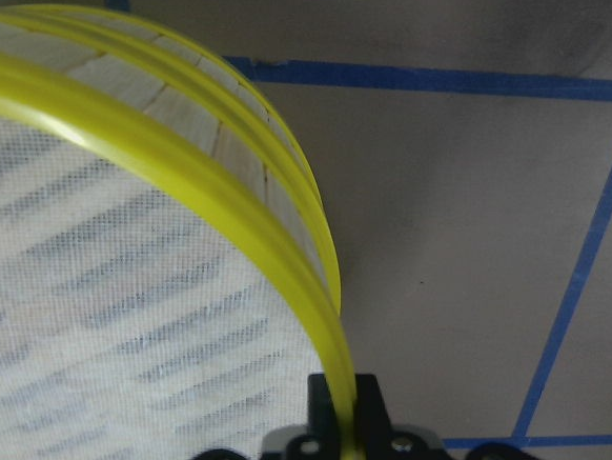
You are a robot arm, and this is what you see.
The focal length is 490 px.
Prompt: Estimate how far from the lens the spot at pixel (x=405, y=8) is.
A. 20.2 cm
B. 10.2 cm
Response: A

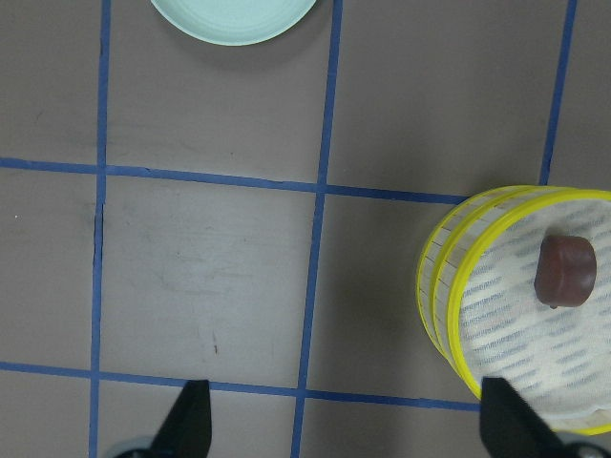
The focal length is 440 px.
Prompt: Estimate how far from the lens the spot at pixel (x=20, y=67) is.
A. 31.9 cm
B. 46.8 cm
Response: B

